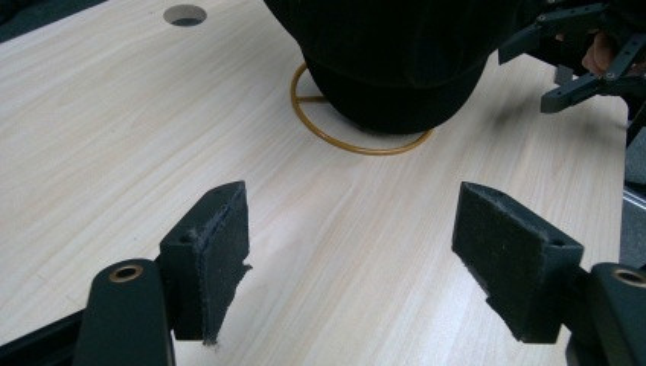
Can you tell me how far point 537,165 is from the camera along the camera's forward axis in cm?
34.0

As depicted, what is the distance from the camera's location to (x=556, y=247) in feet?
0.220

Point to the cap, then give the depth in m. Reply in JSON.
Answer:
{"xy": [389, 52], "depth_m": 0.211}

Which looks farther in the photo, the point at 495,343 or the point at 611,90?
the point at 611,90

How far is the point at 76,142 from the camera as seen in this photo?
0.280 meters

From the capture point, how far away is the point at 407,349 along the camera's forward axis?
22.2cm

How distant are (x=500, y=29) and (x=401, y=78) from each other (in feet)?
0.211

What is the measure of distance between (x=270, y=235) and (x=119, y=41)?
0.952ft

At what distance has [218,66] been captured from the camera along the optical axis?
1.189 feet

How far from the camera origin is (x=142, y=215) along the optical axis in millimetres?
250

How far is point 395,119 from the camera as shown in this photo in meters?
0.300

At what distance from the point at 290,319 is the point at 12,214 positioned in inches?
8.44

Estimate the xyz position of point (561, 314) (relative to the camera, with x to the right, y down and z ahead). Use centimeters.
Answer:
(5.2, 2.9, 7.1)

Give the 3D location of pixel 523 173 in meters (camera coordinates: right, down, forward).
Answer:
(0.201, -0.010, 0.331)

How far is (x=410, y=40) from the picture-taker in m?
0.202

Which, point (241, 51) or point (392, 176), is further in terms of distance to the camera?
point (241, 51)

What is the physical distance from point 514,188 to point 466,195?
0.265m

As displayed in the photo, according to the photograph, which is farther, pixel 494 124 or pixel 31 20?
pixel 31 20
